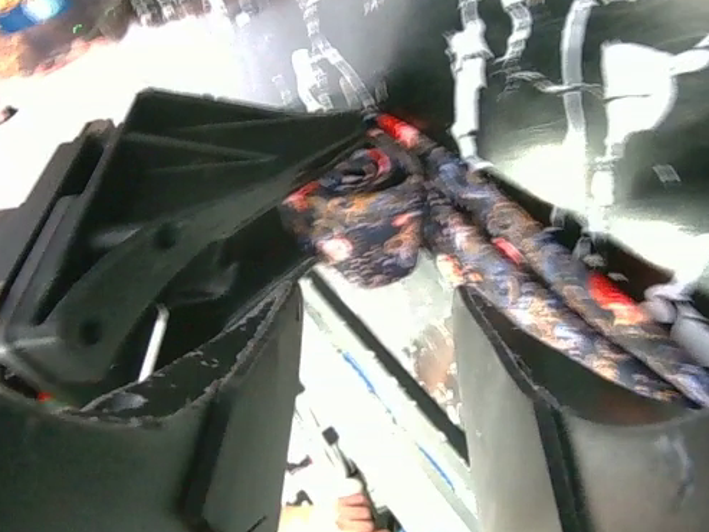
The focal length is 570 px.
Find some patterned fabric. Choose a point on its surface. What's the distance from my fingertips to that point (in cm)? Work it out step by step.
Where the fingertips would meet: pixel (377, 293), depth ≈ 14.9 cm
Patterned fabric: pixel (401, 196), depth ≈ 18.4 cm
Forward = object depth - fingertip depth = 18.4 - 14.9 = 3.5 cm
Right of the fingertips ≈ 0.8 cm
Down from the fingertips ≈ -2.7 cm
Total distance = sqrt(forward^2 + right^2 + down^2) = sqrt(3.5^2 + 0.8^2 + (-2.7)^2) = 4.5 cm
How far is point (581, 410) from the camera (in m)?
0.068
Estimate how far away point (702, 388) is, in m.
0.127
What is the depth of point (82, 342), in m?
0.139
